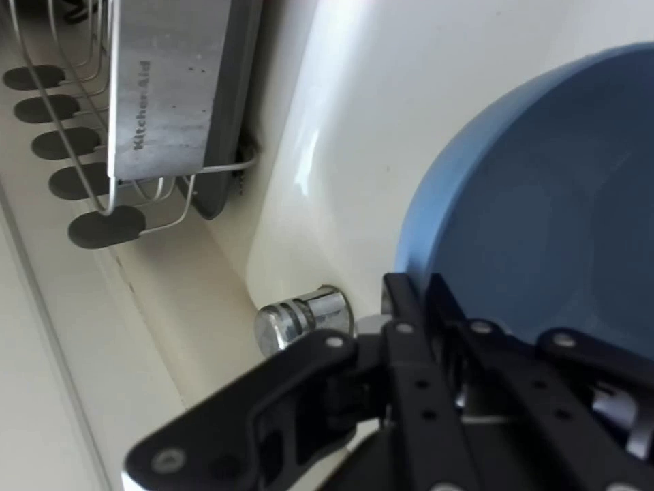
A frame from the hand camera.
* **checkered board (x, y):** Not in this picture.
